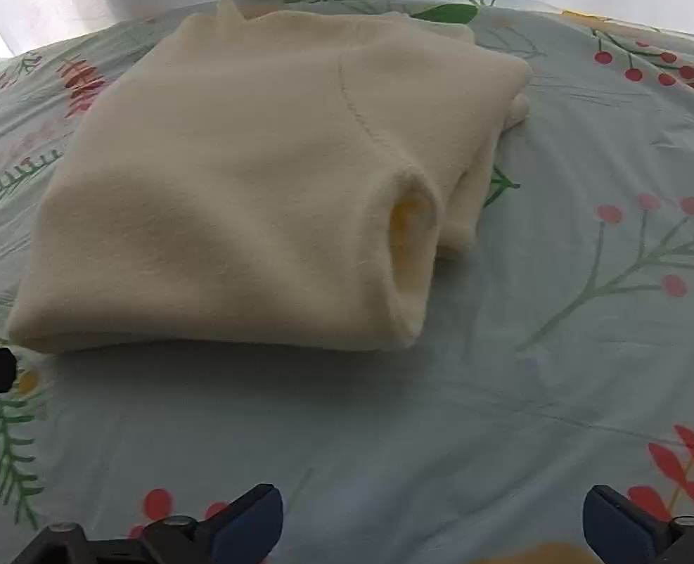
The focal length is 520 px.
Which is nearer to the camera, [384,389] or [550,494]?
[550,494]

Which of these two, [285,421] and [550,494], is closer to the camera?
[550,494]

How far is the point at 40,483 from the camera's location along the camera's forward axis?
0.608 ft

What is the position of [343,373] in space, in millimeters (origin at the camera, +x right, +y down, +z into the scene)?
(-1, 33, 190)

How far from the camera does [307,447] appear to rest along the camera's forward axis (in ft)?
0.573

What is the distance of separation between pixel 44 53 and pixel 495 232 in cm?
55.0

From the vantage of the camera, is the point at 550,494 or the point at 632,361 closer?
the point at 550,494

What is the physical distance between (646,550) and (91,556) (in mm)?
103

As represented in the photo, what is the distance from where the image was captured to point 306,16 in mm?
315

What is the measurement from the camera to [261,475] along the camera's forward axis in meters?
0.172

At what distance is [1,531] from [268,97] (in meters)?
0.226

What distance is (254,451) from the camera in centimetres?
17.8

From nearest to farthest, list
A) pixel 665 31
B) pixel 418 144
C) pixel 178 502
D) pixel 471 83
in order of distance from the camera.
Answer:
pixel 178 502, pixel 418 144, pixel 471 83, pixel 665 31

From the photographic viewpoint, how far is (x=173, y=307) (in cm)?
18.5

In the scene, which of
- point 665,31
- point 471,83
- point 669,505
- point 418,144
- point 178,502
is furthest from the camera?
point 665,31

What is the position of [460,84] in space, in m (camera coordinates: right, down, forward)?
(0.047, -0.089, 0.220)

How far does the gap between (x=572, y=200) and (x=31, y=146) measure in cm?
39.7

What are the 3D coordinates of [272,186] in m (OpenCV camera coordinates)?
(-0.029, -0.036, 0.196)

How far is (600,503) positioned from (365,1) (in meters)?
0.387

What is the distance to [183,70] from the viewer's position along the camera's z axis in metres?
0.278

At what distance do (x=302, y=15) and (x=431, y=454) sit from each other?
28.7cm

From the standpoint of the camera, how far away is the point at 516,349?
183 millimetres

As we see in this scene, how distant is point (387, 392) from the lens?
182 millimetres
